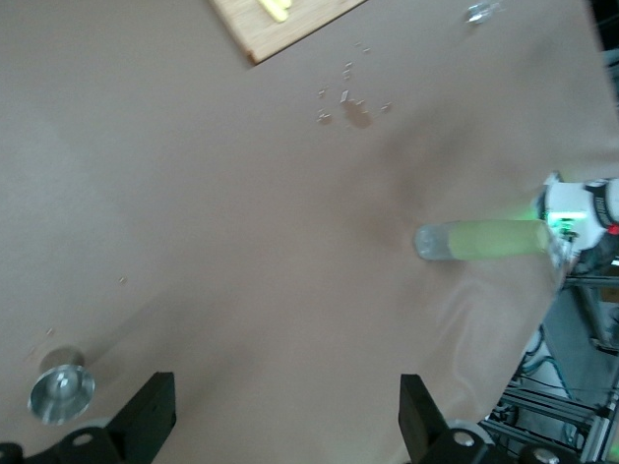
**How much extra depth does pixel x=82, y=321 have over pixel x=157, y=398?**
~30.8 cm

**Estimate the distance from the camera to pixel x=378, y=160.**
~71.2 cm

**How far apart, point to point, are pixel x=378, y=160 and pixel x=402, y=226?**
~13.6 cm

